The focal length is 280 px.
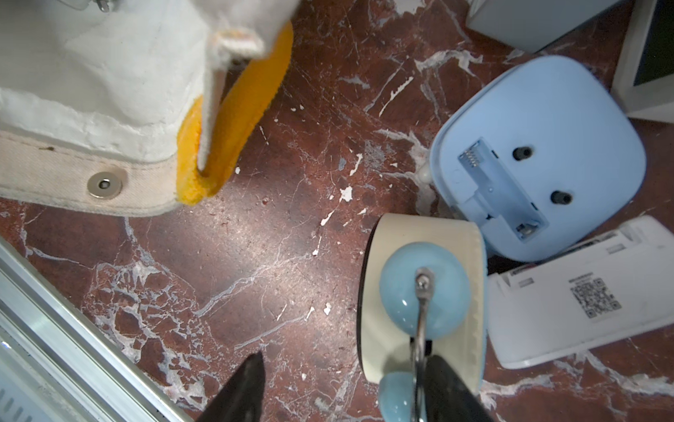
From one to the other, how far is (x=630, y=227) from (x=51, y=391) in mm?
434

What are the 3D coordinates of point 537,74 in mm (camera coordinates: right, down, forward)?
(103, -65, 142)

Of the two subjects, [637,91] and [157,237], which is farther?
[157,237]

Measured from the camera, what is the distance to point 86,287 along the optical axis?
9.55 inches

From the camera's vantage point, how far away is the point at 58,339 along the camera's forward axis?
0.826 feet

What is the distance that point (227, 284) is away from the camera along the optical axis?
0.223 metres

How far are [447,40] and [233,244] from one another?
0.202 metres

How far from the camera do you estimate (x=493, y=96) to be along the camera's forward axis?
146 mm

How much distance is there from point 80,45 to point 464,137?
0.242 m

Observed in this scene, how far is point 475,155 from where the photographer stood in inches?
5.99

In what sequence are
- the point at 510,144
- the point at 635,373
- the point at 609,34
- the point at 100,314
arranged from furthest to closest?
the point at 100,314 > the point at 635,373 > the point at 609,34 > the point at 510,144

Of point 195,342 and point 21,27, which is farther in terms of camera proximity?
point 195,342

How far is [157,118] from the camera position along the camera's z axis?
175mm

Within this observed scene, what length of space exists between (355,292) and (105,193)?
16.1cm

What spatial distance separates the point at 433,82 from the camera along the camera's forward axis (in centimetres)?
18.6

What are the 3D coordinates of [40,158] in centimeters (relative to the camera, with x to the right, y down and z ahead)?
(-15.1, -2.5, 14.6)

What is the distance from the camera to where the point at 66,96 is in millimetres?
159

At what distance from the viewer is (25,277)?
25.0 cm

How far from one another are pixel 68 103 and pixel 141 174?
2.08 inches

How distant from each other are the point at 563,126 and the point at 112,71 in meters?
0.266

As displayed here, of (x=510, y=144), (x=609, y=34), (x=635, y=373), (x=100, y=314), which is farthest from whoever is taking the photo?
(x=100, y=314)

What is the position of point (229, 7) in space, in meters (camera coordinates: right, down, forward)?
(-0.020, -0.035, 0.051)
